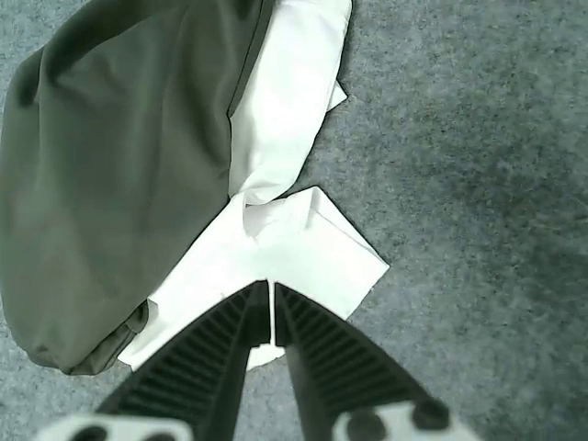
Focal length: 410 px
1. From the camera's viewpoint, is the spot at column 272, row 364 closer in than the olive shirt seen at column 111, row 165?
no
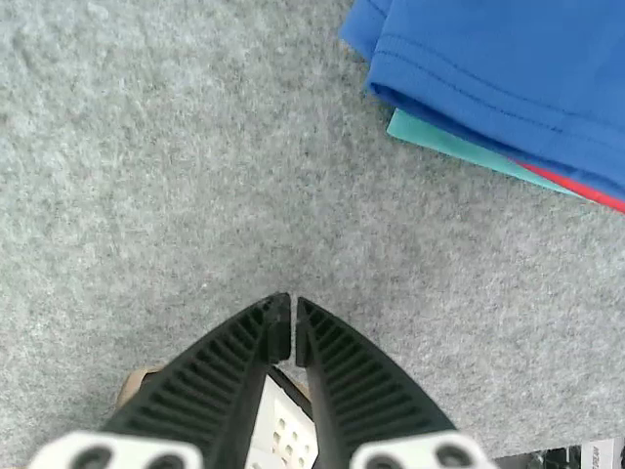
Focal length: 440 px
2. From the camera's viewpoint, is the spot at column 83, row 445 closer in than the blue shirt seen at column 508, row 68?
yes
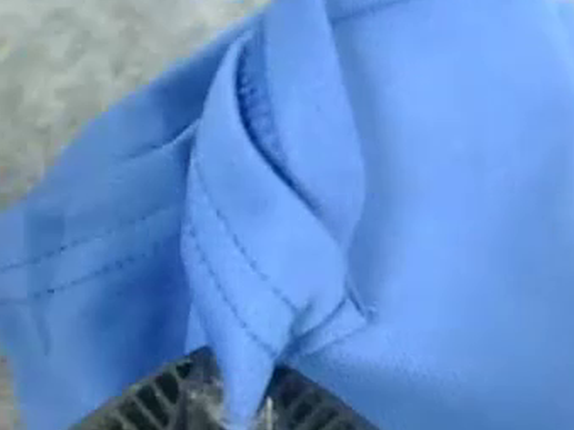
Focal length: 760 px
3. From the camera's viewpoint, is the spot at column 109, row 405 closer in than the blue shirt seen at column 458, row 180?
yes
